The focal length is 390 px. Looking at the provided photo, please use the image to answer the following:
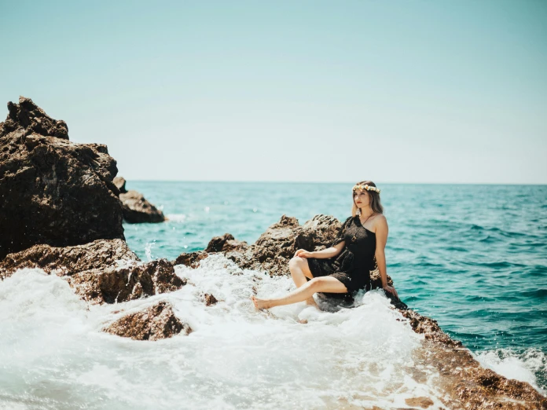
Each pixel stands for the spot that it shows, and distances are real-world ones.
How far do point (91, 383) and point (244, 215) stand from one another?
28596 millimetres

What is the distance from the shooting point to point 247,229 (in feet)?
75.8

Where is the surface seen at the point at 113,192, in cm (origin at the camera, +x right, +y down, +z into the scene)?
(-338, -27, 822)

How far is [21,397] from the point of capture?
149 inches

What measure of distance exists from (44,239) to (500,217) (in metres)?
29.7

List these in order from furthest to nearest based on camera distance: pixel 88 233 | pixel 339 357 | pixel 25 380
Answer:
pixel 88 233, pixel 339 357, pixel 25 380

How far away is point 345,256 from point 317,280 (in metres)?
0.77

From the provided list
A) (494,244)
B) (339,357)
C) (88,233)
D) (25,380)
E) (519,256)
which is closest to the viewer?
(25,380)

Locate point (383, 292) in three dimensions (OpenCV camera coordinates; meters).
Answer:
(1.85, 1.47, 6.65)

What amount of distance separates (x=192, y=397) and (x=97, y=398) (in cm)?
92

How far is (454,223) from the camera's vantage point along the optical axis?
81.6 feet

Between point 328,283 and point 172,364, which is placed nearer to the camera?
point 172,364

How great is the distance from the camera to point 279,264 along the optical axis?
823 cm

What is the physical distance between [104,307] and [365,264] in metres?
4.17

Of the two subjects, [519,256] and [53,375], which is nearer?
[53,375]

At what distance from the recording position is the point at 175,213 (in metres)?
33.5

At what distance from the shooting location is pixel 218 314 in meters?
5.82

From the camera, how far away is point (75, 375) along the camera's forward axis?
4.19 meters

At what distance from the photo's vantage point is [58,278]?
20.5 feet

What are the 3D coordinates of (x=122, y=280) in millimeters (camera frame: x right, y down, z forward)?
(-2353, 1181, 6059)

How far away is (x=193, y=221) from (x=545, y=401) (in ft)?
81.7

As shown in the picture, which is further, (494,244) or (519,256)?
(494,244)

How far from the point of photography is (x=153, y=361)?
4.51m
